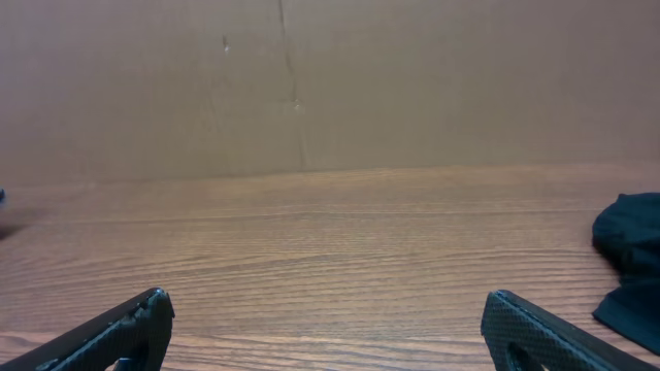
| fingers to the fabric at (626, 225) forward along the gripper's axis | 23.9 cm. |
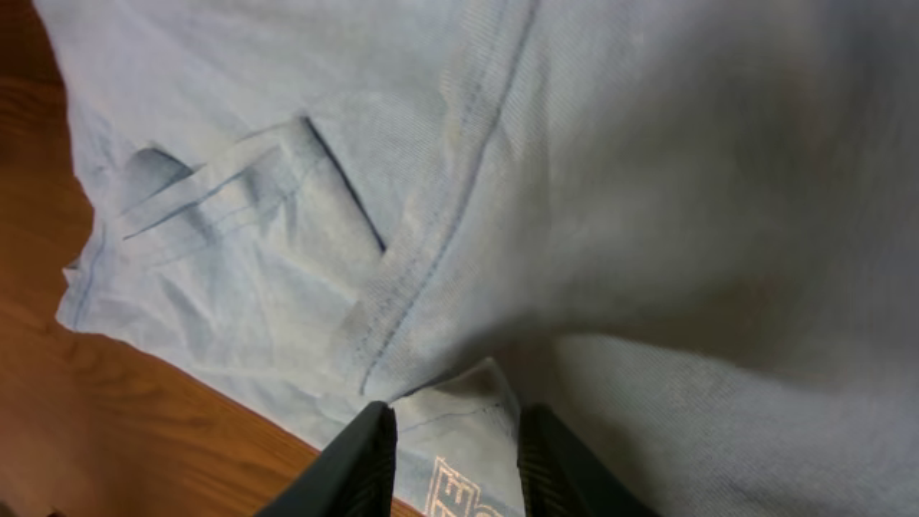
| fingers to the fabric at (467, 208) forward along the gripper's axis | 5.4 cm. |
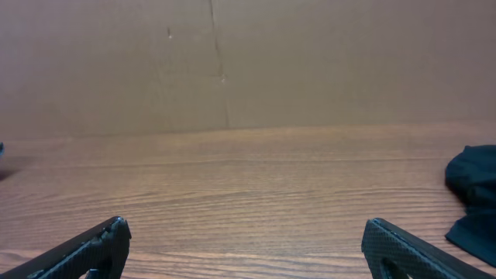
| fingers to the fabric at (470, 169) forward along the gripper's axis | 24.0 cm. |
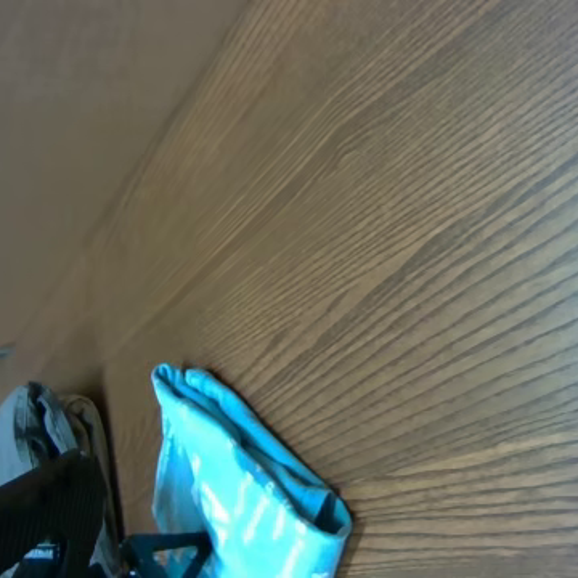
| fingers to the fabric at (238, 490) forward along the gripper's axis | 22.6 cm. |
